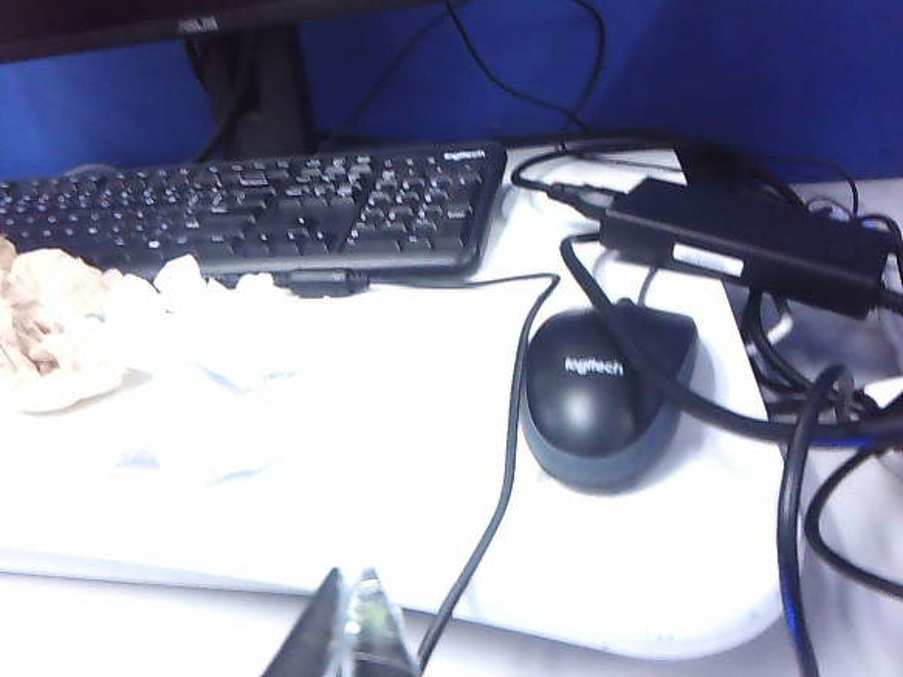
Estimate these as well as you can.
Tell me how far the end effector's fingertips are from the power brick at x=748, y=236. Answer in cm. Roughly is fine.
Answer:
31 centimetres away.
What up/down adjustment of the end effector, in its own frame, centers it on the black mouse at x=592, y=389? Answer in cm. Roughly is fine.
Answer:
The TCP, moving up or down in gripper coordinates to center on the black mouse at x=592, y=389, needs to go 7 centimetres down.
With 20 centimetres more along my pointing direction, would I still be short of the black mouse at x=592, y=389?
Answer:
No
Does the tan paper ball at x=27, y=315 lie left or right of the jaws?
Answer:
I'm going with left.
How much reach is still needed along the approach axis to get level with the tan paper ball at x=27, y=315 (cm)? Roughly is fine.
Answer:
Something like 23 centimetres.
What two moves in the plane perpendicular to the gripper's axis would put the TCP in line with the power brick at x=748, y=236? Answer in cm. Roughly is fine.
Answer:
The sideways and vertical offset from the gripper's axis to the power brick at x=748, y=236 is 17 centimetres to the right and 7 centimetres down.
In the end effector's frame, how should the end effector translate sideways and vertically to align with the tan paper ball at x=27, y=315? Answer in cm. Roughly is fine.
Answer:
You'd move 19 centimetres to the left and 11 centimetres down.
